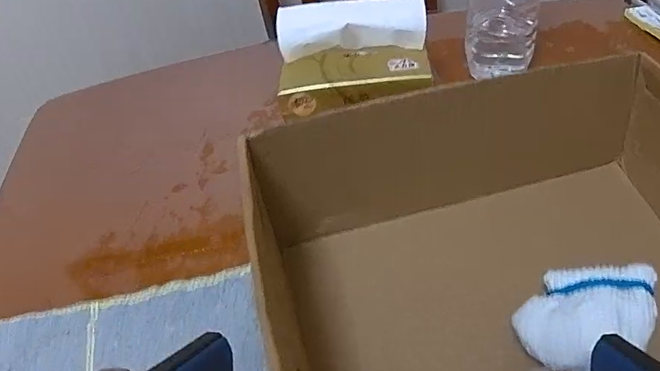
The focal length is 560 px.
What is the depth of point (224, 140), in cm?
50.7
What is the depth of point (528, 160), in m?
0.413
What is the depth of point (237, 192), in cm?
45.5
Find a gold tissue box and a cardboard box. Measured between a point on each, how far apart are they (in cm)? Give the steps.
Gold tissue box: pixel (336, 76), depth ≈ 46.5 cm
Cardboard box: pixel (403, 221), depth ≈ 41.1 cm
Offset in the image plane ≈ 13.5 cm
Depth offset = 46.5 − 41.1 = 5.4 cm
Distance = √(offset in the image plane² + depth offset²) = √(13.5² + 5.4²) = 14.5 cm
